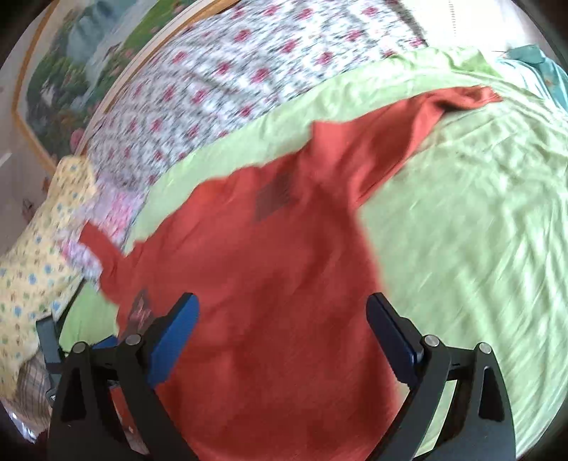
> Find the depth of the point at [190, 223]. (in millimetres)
408 mm
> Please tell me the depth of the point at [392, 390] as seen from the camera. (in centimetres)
10.0 cm
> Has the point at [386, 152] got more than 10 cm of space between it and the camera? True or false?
true
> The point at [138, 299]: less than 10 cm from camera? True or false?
false
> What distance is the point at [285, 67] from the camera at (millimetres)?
426 mm
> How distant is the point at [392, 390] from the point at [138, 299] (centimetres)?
42.5 cm
